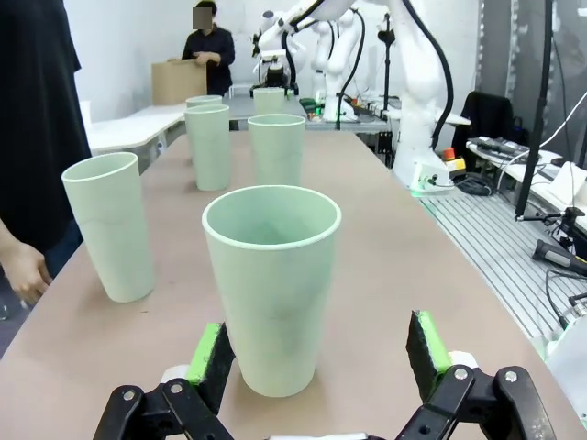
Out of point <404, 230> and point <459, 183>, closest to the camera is point <404, 230>.
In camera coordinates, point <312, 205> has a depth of 9.5 in.
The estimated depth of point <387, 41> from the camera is 77.9 in.
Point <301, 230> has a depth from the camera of 10.0 in.
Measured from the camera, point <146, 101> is 111.9 in away.
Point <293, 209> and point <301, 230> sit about 0.7 in from each other.
